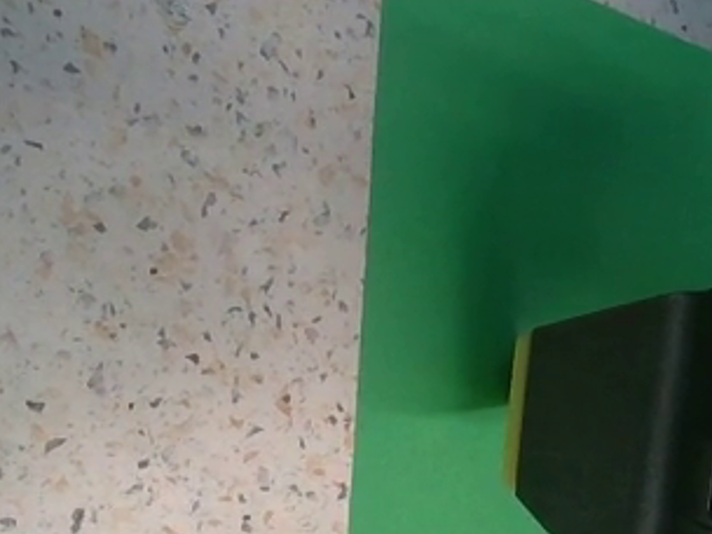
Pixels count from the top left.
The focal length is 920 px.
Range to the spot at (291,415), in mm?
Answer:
I'd estimate 186 mm.
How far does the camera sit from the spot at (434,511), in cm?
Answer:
21.1 cm from the camera.
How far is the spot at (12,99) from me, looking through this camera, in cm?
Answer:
The spot at (12,99) sits about 15.1 cm away.
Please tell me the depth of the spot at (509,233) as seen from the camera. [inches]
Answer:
Depth: 9.0 in.
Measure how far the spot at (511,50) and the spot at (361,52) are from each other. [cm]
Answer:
Roughly 4.9 cm in a straight line.
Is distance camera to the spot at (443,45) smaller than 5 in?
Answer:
Nope
